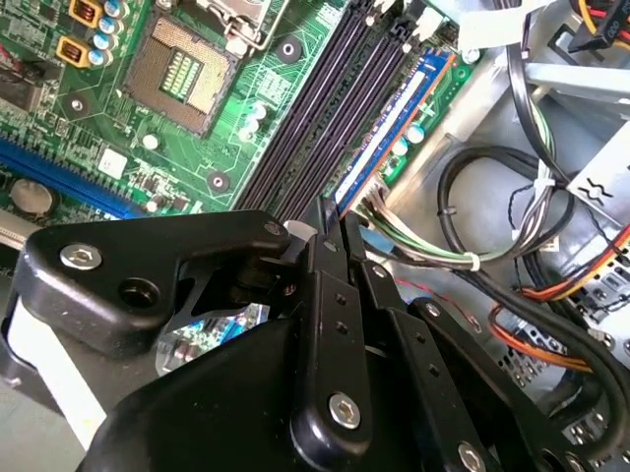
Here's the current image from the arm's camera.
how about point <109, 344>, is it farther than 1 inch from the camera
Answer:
Yes.
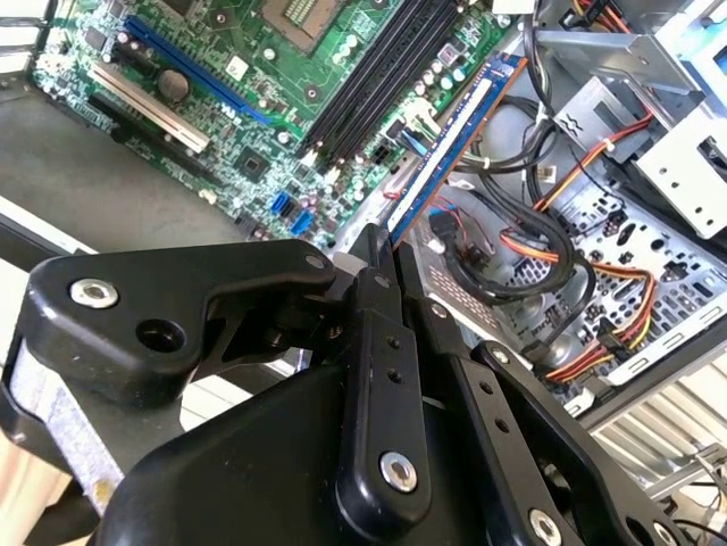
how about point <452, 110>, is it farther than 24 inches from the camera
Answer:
No.
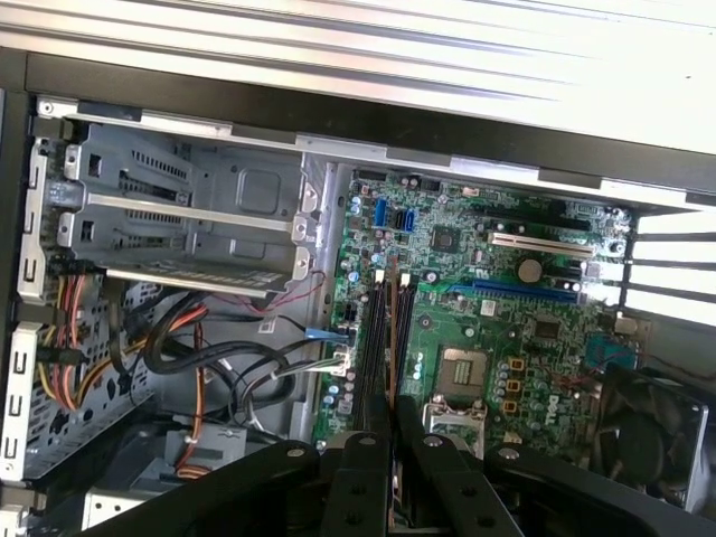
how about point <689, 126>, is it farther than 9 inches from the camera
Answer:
Yes.
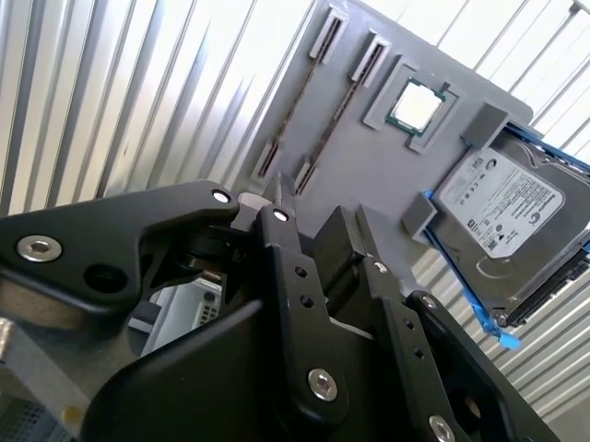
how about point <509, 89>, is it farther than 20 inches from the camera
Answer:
No.
